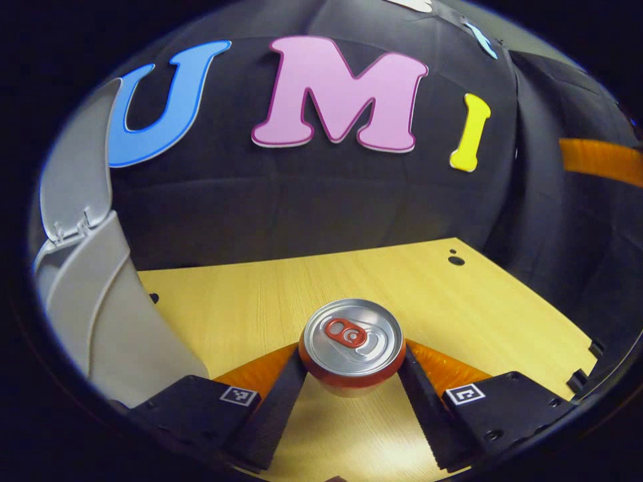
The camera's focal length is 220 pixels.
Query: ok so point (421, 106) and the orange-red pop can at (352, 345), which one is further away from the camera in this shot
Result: point (421, 106)
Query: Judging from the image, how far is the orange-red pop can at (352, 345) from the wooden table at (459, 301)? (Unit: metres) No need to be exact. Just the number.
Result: 0.44
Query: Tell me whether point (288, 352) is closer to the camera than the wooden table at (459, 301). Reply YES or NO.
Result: YES
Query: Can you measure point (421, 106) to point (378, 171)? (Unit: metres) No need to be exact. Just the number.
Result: 0.22
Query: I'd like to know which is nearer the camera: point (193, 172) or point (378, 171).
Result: point (193, 172)
